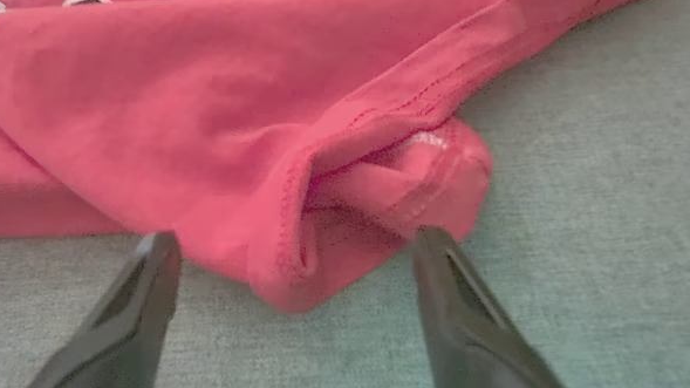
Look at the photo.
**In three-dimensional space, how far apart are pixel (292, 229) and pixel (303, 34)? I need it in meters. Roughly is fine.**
0.07 meters

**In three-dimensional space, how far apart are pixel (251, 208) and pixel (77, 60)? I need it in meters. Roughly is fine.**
0.07 meters

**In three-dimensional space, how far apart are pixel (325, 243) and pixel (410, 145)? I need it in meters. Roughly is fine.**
0.03 meters

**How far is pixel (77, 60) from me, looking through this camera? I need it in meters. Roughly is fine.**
0.16 meters

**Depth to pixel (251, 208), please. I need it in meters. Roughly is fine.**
0.15 meters

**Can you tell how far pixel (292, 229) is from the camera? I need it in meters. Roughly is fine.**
0.13 meters

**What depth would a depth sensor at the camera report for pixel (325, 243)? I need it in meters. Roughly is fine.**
0.15 meters

